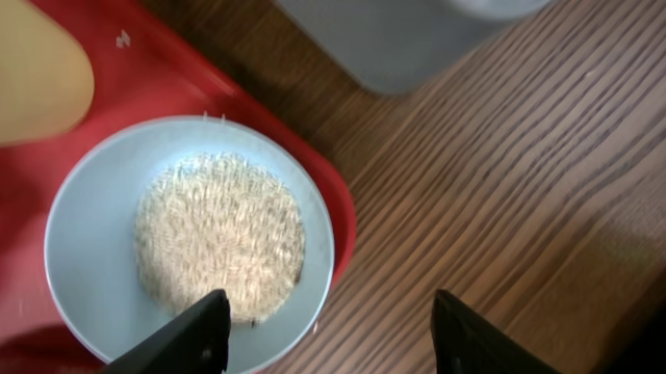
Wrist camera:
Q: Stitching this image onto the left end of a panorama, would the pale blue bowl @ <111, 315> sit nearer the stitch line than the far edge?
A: No.
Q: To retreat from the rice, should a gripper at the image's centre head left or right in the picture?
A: Right.
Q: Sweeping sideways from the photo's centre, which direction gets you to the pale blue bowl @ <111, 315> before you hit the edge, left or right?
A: Left.
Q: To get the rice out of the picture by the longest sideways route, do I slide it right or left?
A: Right.
